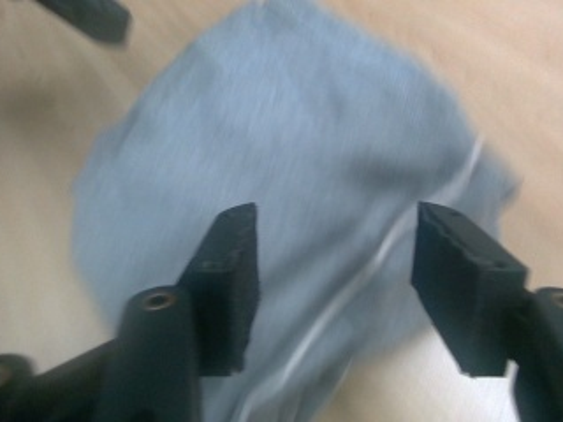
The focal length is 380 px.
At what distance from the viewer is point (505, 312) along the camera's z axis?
0.236ft

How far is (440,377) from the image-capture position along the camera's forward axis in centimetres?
17.2

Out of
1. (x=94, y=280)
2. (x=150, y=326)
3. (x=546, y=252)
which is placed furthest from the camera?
(x=94, y=280)

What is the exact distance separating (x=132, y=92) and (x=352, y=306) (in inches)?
9.13

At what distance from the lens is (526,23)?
0.857ft

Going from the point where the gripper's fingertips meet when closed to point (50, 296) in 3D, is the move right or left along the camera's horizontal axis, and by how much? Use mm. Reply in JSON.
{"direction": "left", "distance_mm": 150}

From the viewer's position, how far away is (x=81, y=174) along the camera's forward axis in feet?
0.853

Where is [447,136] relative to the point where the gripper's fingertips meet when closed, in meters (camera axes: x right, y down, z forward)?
(0.076, -0.048, 0.094)

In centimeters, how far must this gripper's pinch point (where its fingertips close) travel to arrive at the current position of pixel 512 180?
15.3

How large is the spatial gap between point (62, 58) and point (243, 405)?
322 mm

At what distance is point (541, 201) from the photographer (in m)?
0.200

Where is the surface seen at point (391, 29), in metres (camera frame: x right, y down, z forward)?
(0.083, -0.137, 0.282)

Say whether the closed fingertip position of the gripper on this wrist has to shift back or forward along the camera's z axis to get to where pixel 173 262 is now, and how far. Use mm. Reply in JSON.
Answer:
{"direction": "forward", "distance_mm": 85}

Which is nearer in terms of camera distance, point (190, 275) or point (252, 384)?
point (190, 275)

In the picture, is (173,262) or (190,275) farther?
(173,262)

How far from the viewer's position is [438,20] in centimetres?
27.8

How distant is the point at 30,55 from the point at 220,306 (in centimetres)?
37.5

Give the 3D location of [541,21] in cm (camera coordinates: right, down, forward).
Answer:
(18.5, -13.5, 26.0)

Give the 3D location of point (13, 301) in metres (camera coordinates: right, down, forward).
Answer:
(-0.157, 0.053, 0.232)

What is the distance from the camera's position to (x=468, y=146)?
201 mm

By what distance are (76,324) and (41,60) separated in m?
0.246

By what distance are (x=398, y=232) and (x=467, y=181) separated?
0.149 feet

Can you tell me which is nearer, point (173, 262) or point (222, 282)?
point (222, 282)

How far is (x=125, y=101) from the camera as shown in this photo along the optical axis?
295mm

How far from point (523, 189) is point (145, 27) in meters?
0.319

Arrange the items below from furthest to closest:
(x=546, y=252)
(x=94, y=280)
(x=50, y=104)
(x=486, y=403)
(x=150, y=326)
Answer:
1. (x=50, y=104)
2. (x=94, y=280)
3. (x=546, y=252)
4. (x=486, y=403)
5. (x=150, y=326)

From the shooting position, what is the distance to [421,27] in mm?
277
